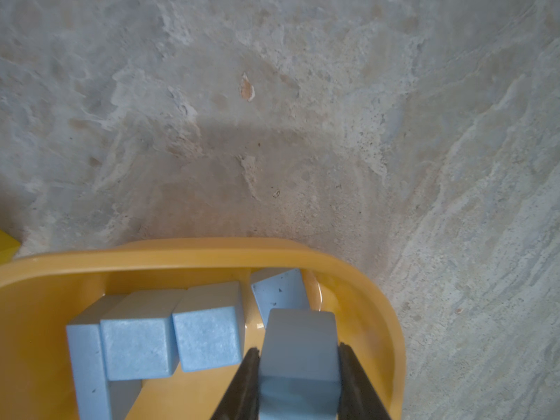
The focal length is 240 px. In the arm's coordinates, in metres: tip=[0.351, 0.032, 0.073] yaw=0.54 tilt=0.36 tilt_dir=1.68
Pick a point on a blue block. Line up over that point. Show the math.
Blue block: at (298, 341)
Spot straight below the gripper: (299, 356)
Offset right in the picture ≈ -0.001 m
Offset up in the picture ≈ 0.011 m
Picture right, in the arm's axes = (cos(yaw), sin(yaw)) = (cos(0.54), sin(0.54)) = (0.858, 0.514)
Picture up, in the arm's axes = (-sin(yaw), cos(yaw)) = (-0.514, 0.858)
Move = offset right × picture right + offset up × picture up = -0.001 × (0.858, 0.514) + 0.011 × (-0.514, 0.858) = (-0.007, 0.009) m
Target = tip + move = (0.351, 0.032) + (-0.007, 0.009) = (0.344, 0.041) m
Length of the move = √((-0.007)² + 0.009²) = 0.011 m
Lined up already (within 0.02 m)? 0.011 < 0.02, so yes
